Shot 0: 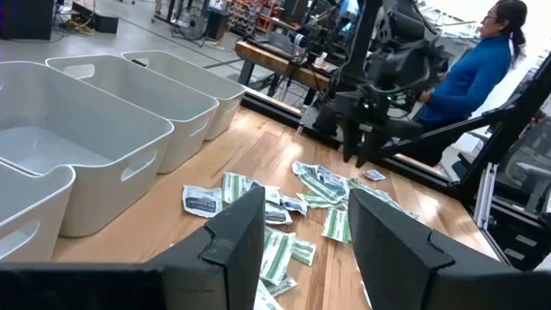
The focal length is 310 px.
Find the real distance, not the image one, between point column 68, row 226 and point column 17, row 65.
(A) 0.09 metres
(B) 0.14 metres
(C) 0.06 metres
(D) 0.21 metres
D
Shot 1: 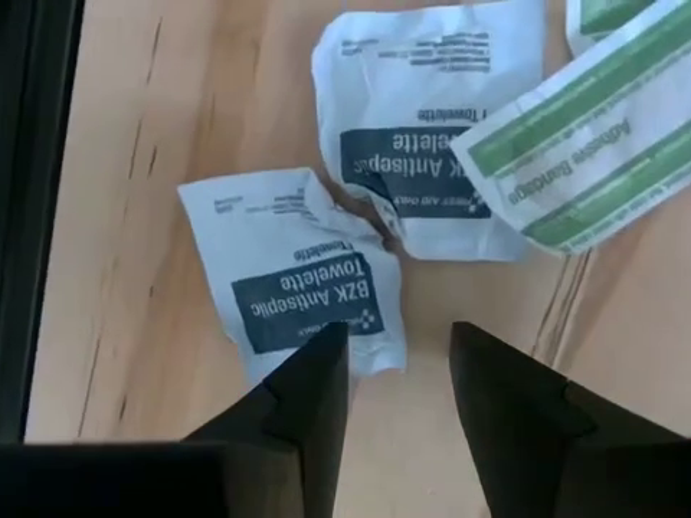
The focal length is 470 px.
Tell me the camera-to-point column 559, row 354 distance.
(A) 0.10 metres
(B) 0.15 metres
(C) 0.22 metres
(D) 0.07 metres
A
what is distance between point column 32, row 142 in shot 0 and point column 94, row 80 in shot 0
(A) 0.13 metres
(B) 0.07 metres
A
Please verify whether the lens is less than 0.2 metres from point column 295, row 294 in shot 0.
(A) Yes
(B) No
B
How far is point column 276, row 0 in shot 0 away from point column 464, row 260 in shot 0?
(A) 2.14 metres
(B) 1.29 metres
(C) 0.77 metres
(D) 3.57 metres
D
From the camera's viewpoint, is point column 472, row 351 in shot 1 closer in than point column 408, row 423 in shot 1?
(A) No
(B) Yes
B
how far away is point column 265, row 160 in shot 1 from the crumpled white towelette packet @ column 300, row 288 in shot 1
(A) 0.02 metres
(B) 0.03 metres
B
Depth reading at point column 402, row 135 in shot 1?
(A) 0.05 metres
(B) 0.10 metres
B
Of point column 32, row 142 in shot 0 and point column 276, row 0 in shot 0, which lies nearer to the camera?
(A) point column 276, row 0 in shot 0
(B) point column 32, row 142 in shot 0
B
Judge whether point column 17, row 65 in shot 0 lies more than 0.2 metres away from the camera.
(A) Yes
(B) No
A
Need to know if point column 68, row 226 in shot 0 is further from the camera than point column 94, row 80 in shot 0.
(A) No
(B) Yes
A
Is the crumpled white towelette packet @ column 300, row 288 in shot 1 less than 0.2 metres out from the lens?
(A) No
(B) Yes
B
